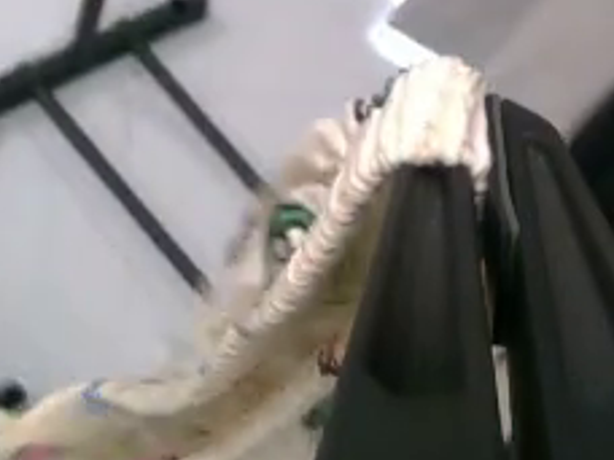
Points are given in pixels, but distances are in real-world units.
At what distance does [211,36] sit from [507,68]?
397 millimetres

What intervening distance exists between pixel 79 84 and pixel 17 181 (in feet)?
0.487

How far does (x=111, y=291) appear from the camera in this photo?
0.980 meters

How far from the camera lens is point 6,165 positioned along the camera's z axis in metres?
0.989

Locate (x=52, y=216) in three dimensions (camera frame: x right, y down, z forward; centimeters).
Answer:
(-27.6, -1.7, 98.8)

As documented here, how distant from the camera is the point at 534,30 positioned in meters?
1.078

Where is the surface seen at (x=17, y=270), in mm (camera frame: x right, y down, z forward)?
(-300, 40, 953)

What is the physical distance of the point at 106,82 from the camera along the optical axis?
1.075m

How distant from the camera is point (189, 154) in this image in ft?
3.522

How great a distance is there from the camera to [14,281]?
94.9 cm

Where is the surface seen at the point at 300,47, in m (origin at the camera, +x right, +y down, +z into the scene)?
(-0.008, -0.251, 1.178)

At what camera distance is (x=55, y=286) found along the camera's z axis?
961mm

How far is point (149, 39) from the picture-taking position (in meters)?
1.107

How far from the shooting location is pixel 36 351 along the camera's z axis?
0.931 meters
